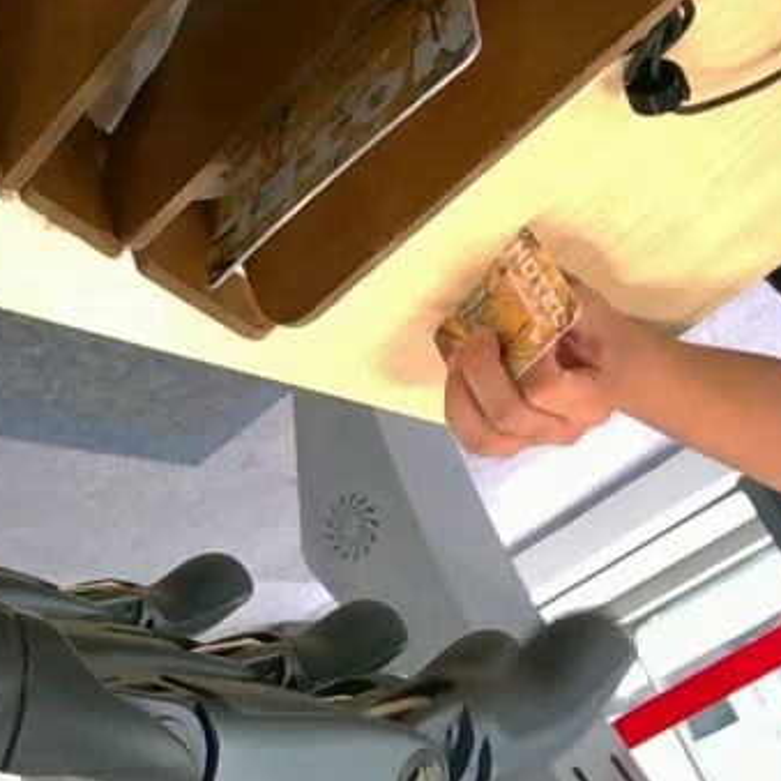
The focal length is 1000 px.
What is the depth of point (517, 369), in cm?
44.8
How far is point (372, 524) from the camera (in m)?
1.299
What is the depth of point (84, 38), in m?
0.164
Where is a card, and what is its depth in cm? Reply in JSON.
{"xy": [519, 300], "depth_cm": 45.1}
